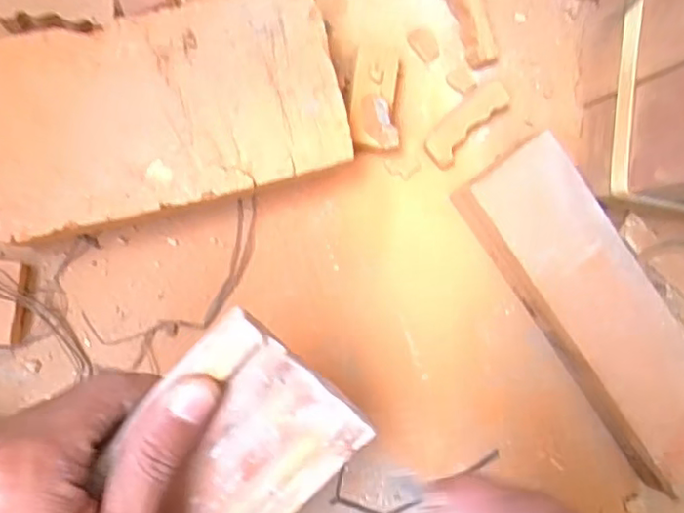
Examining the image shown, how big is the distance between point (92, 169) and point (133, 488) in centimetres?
18.4

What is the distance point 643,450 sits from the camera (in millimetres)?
388

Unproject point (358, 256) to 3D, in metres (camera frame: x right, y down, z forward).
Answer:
(0.010, 0.000, 0.388)

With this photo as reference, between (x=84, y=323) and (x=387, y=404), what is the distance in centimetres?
19.0

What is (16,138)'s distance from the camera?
30.2cm

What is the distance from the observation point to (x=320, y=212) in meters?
0.38

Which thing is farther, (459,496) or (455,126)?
(455,126)

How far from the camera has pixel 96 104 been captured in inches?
12.24

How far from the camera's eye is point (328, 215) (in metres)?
0.38

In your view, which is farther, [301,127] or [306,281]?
[306,281]

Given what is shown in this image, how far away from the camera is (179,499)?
0.21 meters

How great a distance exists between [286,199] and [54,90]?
0.464 feet

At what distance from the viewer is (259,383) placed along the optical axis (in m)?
0.21

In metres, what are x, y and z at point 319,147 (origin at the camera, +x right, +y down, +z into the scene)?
(-0.012, -0.058, 0.332)

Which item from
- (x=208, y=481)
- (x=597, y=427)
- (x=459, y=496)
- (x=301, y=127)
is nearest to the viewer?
(x=459, y=496)

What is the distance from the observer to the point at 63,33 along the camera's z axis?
0.31 m

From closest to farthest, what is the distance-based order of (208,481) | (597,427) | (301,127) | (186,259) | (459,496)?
(459,496) < (208,481) < (301,127) < (186,259) < (597,427)

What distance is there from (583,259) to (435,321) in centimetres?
9.4

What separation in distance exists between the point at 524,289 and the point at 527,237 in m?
0.04

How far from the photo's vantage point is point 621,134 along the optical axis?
365 millimetres

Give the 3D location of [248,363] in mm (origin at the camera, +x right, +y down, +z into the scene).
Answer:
(-31, 35, 203)

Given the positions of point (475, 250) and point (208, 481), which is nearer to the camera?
point (208, 481)

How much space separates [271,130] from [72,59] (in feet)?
0.35
